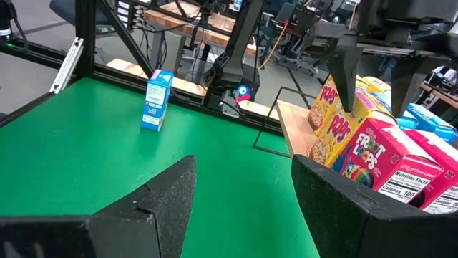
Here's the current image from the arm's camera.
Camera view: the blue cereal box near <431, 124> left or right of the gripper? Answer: right
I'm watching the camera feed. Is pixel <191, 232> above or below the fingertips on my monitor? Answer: below
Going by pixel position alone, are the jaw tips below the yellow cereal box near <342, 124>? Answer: yes
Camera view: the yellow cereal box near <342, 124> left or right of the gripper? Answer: right
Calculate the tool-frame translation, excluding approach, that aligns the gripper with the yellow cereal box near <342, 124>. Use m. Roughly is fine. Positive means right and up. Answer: 0.15, -0.05
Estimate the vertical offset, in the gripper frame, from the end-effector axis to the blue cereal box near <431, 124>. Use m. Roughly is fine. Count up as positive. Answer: -0.05
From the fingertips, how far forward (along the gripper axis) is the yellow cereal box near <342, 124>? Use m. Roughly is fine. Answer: 0.20
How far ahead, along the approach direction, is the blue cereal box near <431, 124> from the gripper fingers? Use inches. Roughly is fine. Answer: 8
